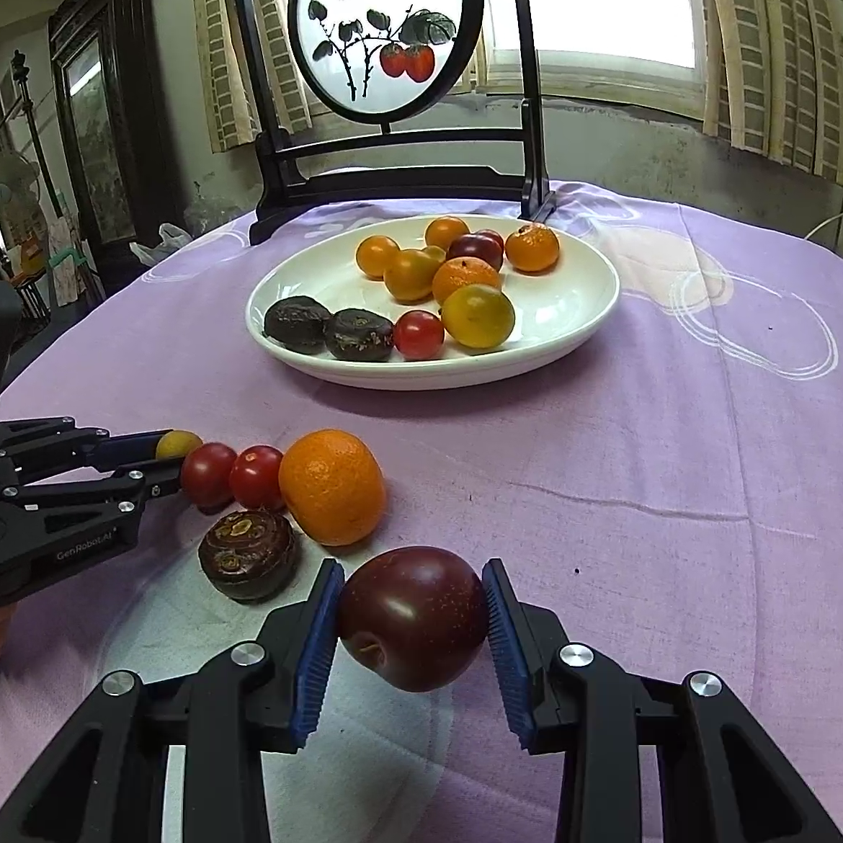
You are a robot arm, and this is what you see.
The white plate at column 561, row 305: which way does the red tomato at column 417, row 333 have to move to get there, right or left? right
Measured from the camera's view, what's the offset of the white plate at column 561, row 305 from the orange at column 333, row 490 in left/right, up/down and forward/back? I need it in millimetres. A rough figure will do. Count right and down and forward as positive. [132, -118, 125]
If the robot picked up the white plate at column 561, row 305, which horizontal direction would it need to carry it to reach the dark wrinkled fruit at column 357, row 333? left
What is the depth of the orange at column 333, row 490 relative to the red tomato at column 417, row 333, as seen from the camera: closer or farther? closer
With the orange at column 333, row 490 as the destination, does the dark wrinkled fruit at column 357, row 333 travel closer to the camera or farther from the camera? closer
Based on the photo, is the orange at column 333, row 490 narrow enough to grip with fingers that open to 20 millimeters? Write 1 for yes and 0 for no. 0
